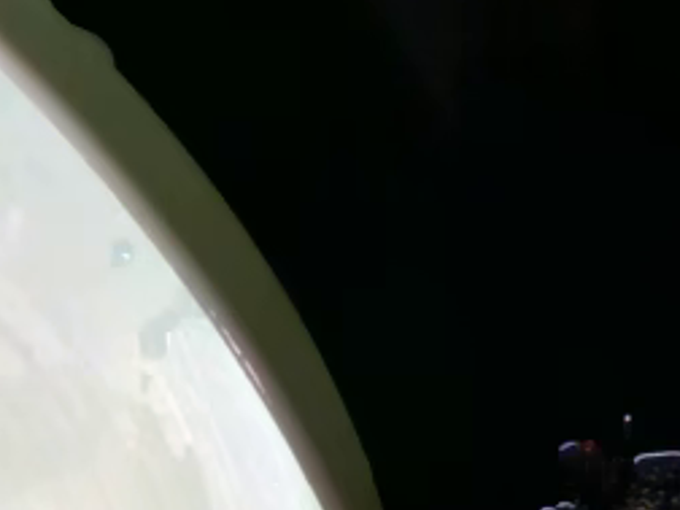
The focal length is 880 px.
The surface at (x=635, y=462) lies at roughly 85 mm from the camera.
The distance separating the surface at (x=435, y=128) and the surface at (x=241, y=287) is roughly 29 mm.
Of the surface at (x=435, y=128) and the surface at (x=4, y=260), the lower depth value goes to the surface at (x=435, y=128).
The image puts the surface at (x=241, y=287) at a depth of 95 mm.
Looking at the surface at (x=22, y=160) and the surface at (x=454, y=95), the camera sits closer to the surface at (x=454, y=95).
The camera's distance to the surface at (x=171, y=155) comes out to 93 mm.
